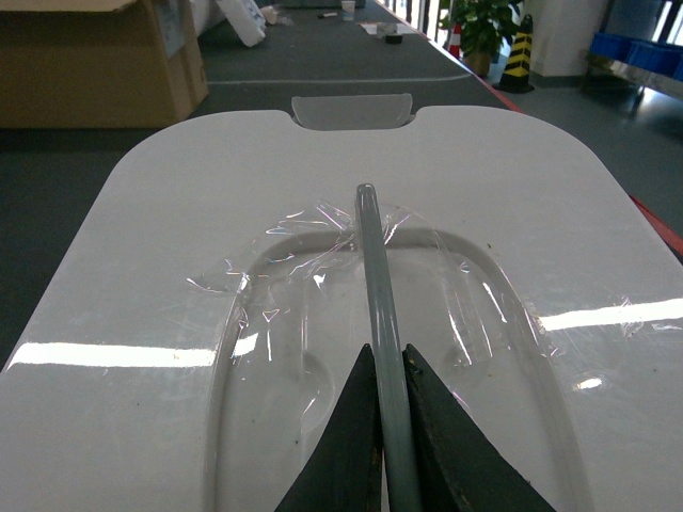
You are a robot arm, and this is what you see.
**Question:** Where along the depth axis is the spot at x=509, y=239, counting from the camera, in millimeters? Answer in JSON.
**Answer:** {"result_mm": 163}

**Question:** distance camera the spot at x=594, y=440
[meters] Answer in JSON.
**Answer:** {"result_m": 0.113}

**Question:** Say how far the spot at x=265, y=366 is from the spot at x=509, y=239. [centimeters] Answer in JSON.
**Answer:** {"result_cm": 10.1}

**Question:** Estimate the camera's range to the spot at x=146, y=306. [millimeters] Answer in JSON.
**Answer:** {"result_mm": 142}

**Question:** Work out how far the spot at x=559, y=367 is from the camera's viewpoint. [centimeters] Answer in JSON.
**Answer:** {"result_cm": 12.7}

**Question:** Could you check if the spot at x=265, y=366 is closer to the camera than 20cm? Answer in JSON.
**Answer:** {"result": true}

